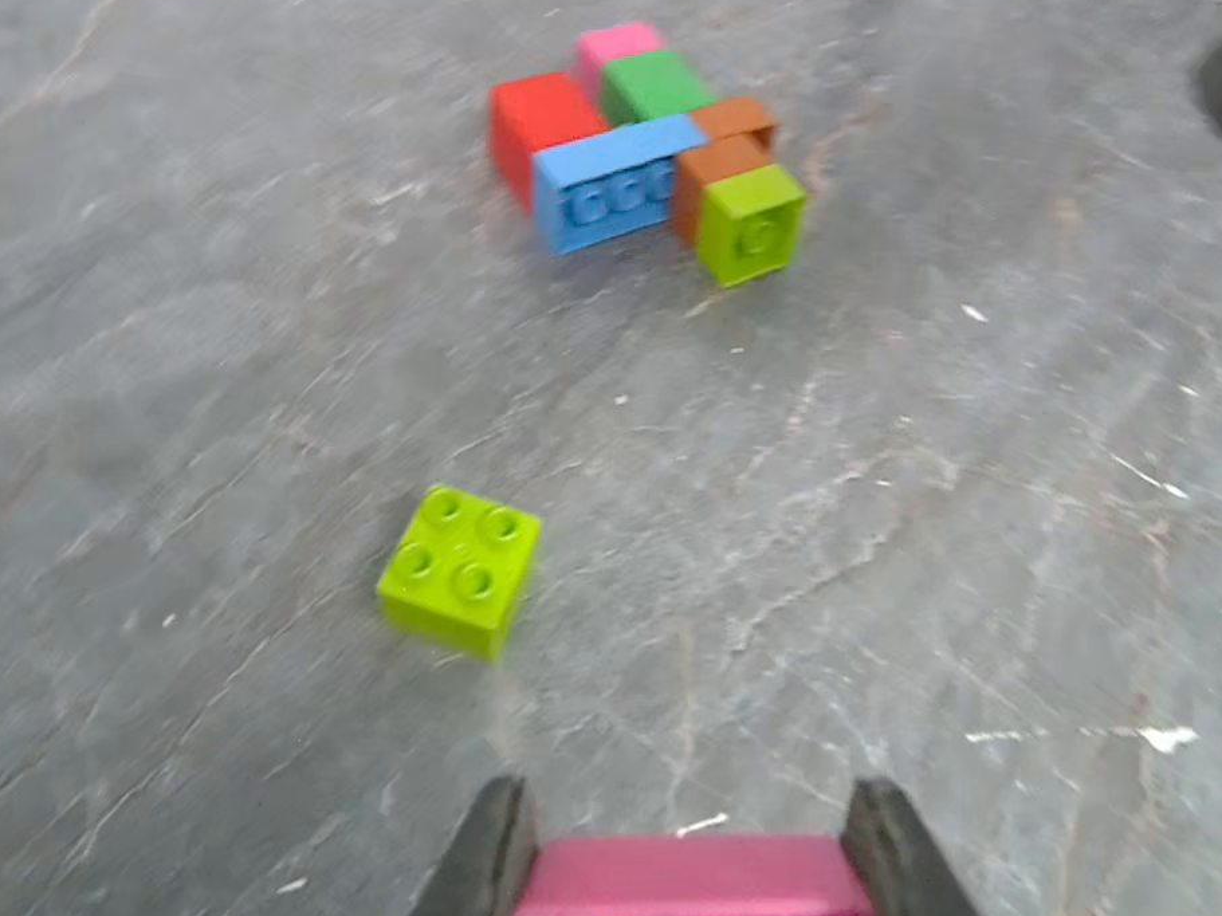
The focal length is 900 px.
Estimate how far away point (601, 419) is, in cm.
29.2
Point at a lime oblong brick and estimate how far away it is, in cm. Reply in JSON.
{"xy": [757, 201], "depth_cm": 32.0}
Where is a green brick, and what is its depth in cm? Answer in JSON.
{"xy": [452, 582], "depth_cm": 23.0}
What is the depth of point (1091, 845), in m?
0.229
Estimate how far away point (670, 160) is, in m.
0.337
